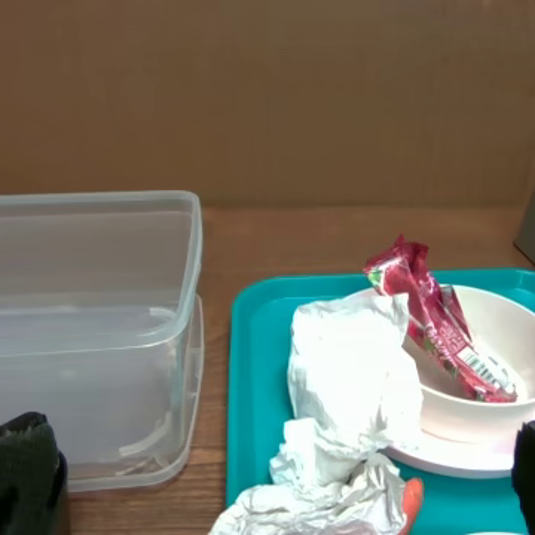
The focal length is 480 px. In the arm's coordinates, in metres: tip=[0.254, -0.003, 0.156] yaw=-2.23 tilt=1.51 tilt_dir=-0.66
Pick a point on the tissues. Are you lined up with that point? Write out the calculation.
Tissues: pixel (345, 373)
Where the gripper would land, going straight down: below the picture
Offset right in the picture ≈ 0.037 m
Offset up in the picture ≈ 0.144 m
Picture right, in the arm's axes = (cos(yaw), sin(yaw)) = (cos(-2.23), sin(-2.23)) = (-0.612, -0.790)
Picture up, in the arm's axes = (-sin(yaw), cos(yaw)) = (0.790, -0.612)
Move = offset right × picture right + offset up × picture up = 0.037 × (-0.612, -0.790) + 0.144 × (0.790, -0.612) = (0.091, -0.117) m
Goal = tip + move = (0.254, -0.003) + (0.091, -0.117) = (0.345, -0.120) m
Distance to move = √(0.091² + (-0.117)²) = 0.148 m
Lined up (within 0.02 m)? 0.148 ≥ 0.02, so no
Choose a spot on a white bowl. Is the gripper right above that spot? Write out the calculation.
White bowl: pixel (508, 357)
Where the gripper would land, going straight down: below the picture
Offset right in the picture ≈ 0.160 m
Offset up in the picture ≈ 0.196 m
Picture right, in the arm's axes = (cos(yaw), sin(yaw)) = (cos(-2.23), sin(-2.23)) = (-0.612, -0.790)
Picture up, in the arm's axes = (-sin(yaw), cos(yaw)) = (0.790, -0.612)
Move = offset right × picture right + offset up × picture up = 0.160 × (-0.612, -0.790) + 0.196 × (0.790, -0.612) = (0.057, -0.246) m
Goal = tip + move = (0.254, -0.003) + (0.057, -0.246) = (0.311, -0.249) m
Distance to move = √(0.057² + (-0.246)²) = 0.253 m
Lined up (within 0.02 m)? 0.253 ≥ 0.02, so no
